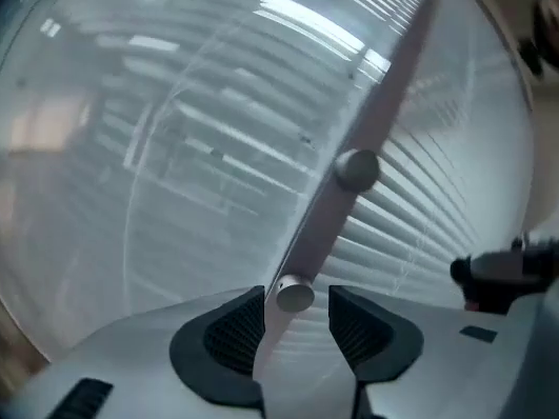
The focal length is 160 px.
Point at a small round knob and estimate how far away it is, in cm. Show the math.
Position in the image: (357, 166)
Edges: (357, 150), (357, 192)
Apparent size = 192 - 150 = 42 px
Real size ≈ 2.6 cm
Depth = focal length · real size / apparent size = 160 · 2.6 / 42 = 9.9 cm
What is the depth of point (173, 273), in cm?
12.4
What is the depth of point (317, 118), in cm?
12.2
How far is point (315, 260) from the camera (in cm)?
10.5
